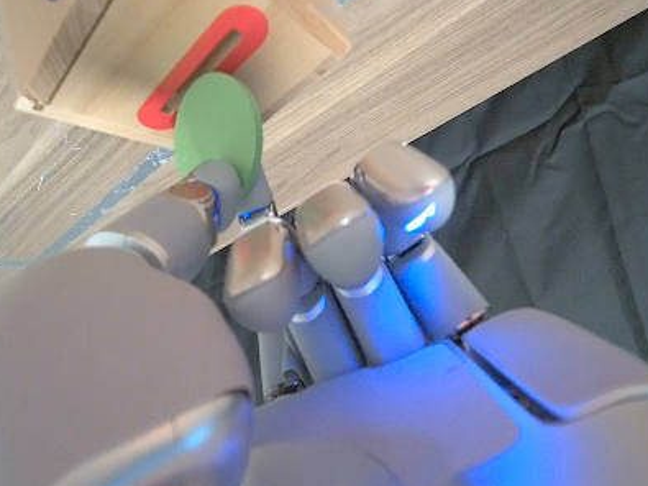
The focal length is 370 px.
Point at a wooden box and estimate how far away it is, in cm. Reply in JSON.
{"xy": [112, 38], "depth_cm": 11.0}
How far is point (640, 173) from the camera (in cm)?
38.6
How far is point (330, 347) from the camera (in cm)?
10.3
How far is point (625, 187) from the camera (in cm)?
39.0
